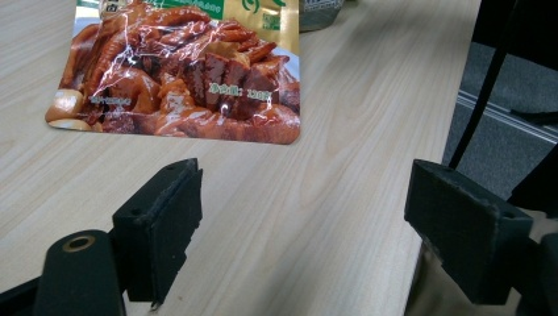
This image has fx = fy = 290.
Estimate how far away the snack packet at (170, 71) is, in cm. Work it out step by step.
Actual size ≈ 15.7 cm
Endpoints: (65, 71), (298, 71)
Size in the image = 298 - 65 = 233 px
Depth = focal length * actual size / size in the image = 290 * 15.7 / 233 = 19.5 cm
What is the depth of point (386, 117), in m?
0.21
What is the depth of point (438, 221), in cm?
7.9
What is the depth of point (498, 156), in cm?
104.0
